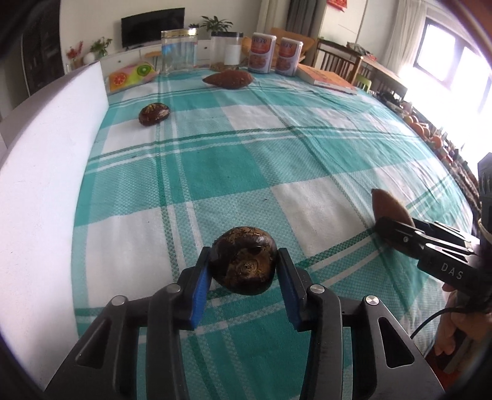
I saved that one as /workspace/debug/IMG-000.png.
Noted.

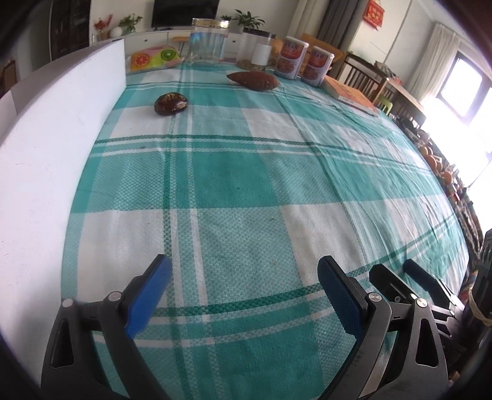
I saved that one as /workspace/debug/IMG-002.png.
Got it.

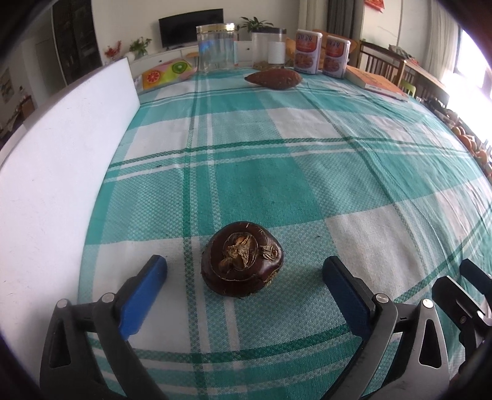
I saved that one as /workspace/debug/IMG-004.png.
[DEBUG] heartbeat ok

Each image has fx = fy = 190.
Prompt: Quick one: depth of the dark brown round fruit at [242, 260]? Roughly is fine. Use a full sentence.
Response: The scene depth at the dark brown round fruit at [242, 260] is 9 cm.

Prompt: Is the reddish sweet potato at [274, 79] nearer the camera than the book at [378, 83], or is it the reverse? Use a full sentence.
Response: Of the book at [378, 83] and the reddish sweet potato at [274, 79], the one nearer the lens is the reddish sweet potato.

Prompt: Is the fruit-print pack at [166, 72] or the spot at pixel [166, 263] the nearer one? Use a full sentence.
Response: Comparing the fruit-print pack at [166, 72] and the spot at pixel [166, 263], the smaller distance from the camera belongs to the spot at pixel [166, 263].

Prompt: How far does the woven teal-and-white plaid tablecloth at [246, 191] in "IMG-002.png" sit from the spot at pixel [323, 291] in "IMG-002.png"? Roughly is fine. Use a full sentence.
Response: Measured in 3D, the distance from the spot at pixel [323, 291] in "IMG-002.png" to the woven teal-and-white plaid tablecloth at [246, 191] in "IMG-002.png" is 11 cm.

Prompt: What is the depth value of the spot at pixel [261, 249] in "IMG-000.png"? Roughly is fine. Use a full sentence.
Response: The camera sees the spot at pixel [261, 249] in "IMG-000.png" at a depth of 10 cm.

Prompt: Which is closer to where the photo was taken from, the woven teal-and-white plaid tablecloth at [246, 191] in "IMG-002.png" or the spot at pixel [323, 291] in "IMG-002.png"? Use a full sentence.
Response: Out of the woven teal-and-white plaid tablecloth at [246, 191] in "IMG-002.png" and the spot at pixel [323, 291] in "IMG-002.png", closest to the camera is the spot at pixel [323, 291] in "IMG-002.png".

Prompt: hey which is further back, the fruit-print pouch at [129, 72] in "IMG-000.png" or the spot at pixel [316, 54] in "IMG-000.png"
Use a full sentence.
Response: Looking at the fruit-print pouch at [129, 72] in "IMG-000.png" and the spot at pixel [316, 54] in "IMG-000.png", the one further back is the spot at pixel [316, 54] in "IMG-000.png".

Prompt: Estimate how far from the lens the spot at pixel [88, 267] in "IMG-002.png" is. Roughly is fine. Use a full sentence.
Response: The distance from the camera to the spot at pixel [88, 267] in "IMG-002.png" is 10 cm.

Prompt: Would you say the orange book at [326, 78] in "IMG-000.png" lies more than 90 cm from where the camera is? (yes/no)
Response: no

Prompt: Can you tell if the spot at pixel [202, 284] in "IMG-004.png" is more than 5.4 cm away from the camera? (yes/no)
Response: yes

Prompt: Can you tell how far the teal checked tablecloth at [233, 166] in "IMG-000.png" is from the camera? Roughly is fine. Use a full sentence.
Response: Looking through the camera, the teal checked tablecloth at [233, 166] in "IMG-000.png" is about 19 cm away.

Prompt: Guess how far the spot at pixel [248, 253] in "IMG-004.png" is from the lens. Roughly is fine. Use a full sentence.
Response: Along the camera's viewing axis, the spot at pixel [248, 253] in "IMG-004.png" is 9 cm out.

